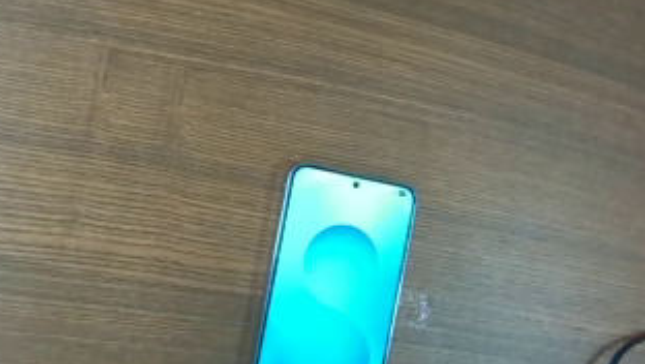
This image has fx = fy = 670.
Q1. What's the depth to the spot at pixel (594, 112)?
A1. 0.413 m

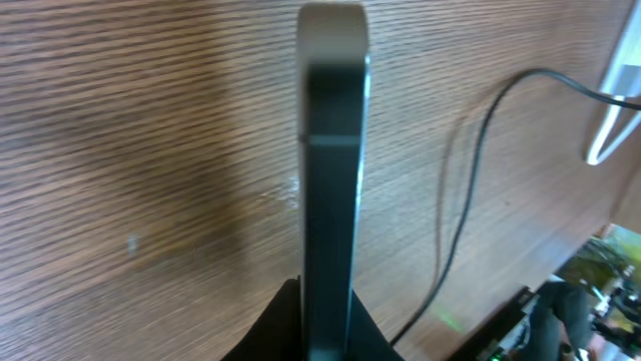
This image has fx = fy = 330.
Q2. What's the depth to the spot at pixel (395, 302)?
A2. 0.261 m

